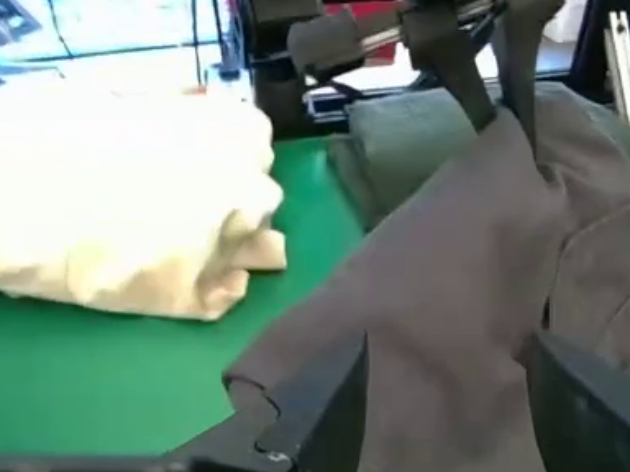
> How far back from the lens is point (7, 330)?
I'd estimate 40.6 centimetres.
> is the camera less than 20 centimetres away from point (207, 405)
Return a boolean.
False
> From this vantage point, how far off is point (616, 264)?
27.8 centimetres from the camera.
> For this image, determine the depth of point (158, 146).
45.0 centimetres, roughly.
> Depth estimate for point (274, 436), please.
Estimated at 6.3 centimetres.
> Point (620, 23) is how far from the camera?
Its depth is about 55.2 centimetres.
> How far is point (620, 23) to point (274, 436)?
I get 64.9 centimetres.
